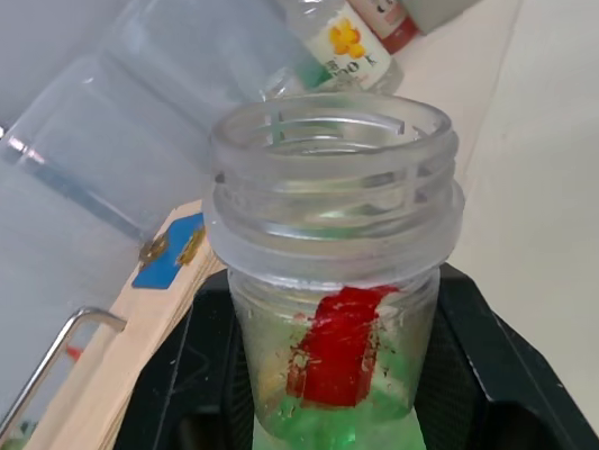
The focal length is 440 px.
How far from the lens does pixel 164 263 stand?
0.921ft

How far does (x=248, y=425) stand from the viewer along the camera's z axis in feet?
0.229

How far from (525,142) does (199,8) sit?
31.1cm

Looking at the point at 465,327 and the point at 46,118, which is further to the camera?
the point at 46,118

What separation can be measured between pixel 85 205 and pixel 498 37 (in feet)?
1.254

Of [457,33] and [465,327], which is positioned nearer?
[465,327]

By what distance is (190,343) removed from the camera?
0.213 feet

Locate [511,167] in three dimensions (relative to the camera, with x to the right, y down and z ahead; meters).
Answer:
(0.141, -0.038, 0.296)

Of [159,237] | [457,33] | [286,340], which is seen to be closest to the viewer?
[286,340]

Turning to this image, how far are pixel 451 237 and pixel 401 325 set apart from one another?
0.57 inches

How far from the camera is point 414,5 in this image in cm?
47.3

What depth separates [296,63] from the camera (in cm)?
46.7

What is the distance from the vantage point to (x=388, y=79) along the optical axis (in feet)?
1.516

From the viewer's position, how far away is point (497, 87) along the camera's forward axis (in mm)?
357

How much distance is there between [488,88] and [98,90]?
1.068 ft

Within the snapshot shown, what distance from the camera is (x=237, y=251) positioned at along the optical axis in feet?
0.207

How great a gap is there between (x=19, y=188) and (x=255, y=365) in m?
0.324

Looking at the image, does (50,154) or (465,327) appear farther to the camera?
(50,154)

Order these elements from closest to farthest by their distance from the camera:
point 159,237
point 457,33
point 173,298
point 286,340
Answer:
point 286,340, point 173,298, point 159,237, point 457,33

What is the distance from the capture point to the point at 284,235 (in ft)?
0.194

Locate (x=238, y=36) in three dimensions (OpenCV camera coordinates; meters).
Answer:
(-0.060, -0.186, 0.433)

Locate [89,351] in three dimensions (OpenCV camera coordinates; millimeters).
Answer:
(-132, 79, 271)
